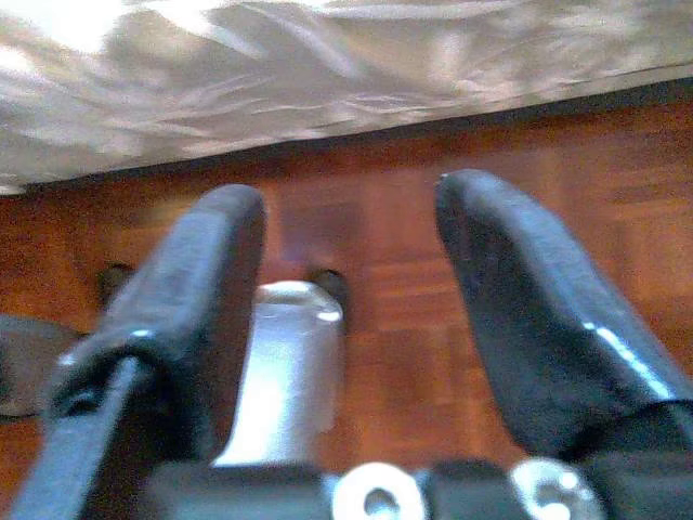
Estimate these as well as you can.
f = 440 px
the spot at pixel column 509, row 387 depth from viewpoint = 0.070 metres
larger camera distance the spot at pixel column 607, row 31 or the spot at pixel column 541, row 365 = the spot at pixel column 607, row 31
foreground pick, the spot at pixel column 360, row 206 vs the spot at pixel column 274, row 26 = the spot at pixel column 274, row 26
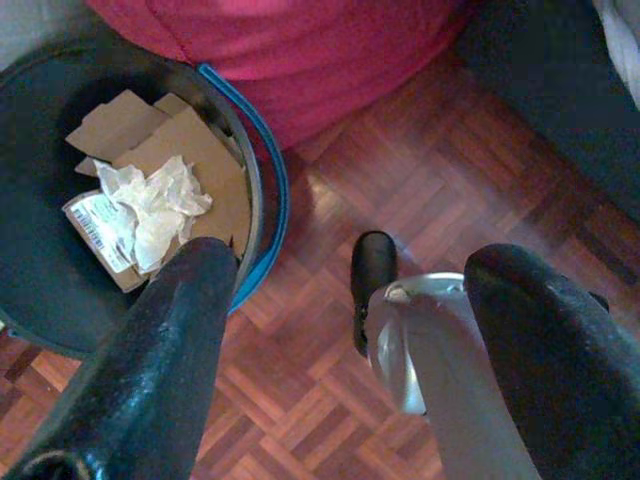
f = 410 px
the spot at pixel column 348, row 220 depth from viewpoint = 0.641 metres
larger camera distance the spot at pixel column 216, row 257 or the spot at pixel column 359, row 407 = the spot at pixel column 359, row 407
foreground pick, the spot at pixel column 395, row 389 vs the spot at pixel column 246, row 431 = the spot at pixel column 395, row 389
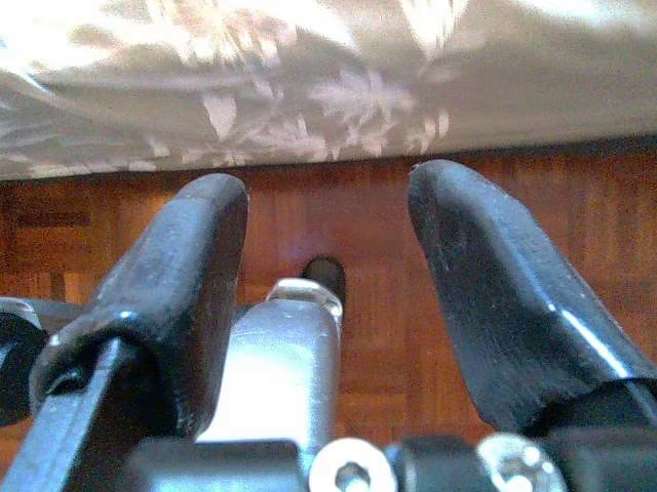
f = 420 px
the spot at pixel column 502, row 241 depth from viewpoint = 0.063 metres
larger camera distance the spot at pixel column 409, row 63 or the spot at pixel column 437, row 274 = the spot at pixel column 409, row 63
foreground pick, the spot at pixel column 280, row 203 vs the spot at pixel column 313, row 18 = the spot at pixel column 313, row 18
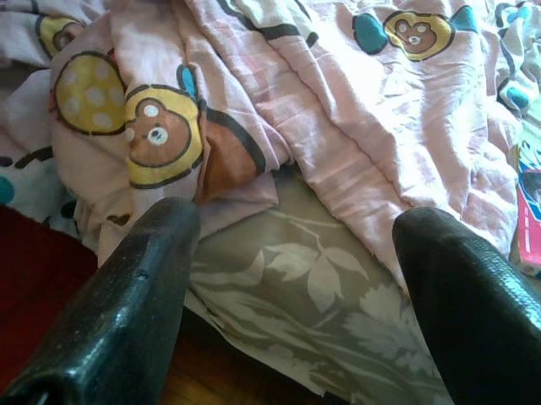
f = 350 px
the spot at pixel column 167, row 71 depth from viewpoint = 0.256 metres
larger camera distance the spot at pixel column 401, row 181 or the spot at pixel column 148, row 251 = the spot at pixel column 401, row 181
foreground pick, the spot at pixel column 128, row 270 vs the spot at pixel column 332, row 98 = the spot at pixel column 128, row 270
